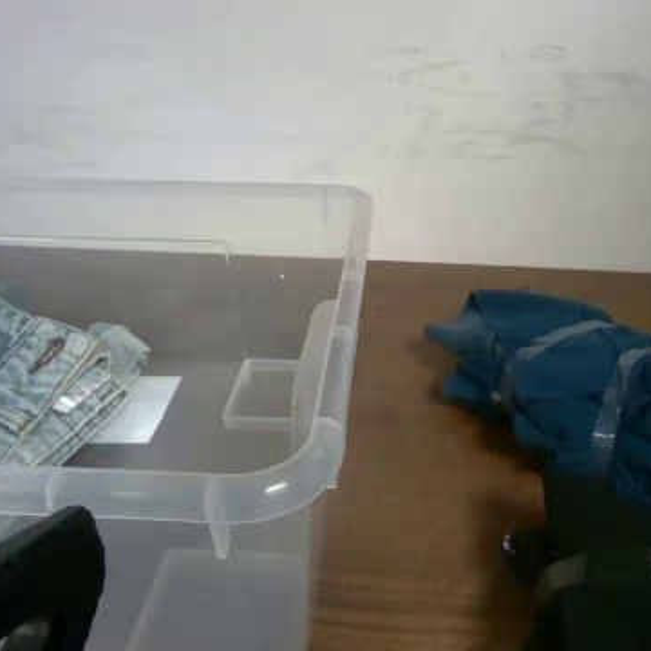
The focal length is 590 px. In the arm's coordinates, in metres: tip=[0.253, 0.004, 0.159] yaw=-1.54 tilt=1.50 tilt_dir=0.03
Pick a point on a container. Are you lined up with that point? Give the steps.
Container: pixel (207, 263)
Spot straight below the gripper: below the picture
Offset right in the picture ≈ -0.119 m
Offset up in the picture ≈ 0.307 m
Picture right, in the arm's axes = (cos(yaw), sin(yaw)) = (cos(-1.54), sin(-1.54)) = (0.031, -1.000)
Picture up, in the arm's axes = (-sin(yaw), cos(yaw)) = (1.000, 0.031)
Move = offset right × picture right + offset up × picture up = -0.119 × (0.031, -1.000) + 0.307 × (1.000, 0.031) = (0.303, 0.129) m
New position = tip + move = (0.253, 0.004) + (0.303, 0.129) = (0.556, 0.133) m
Distance to move = √(0.303² + 0.129²) = 0.329 m
Lined up (within 0.02 m)? 0.329 ≥ 0.02, so no
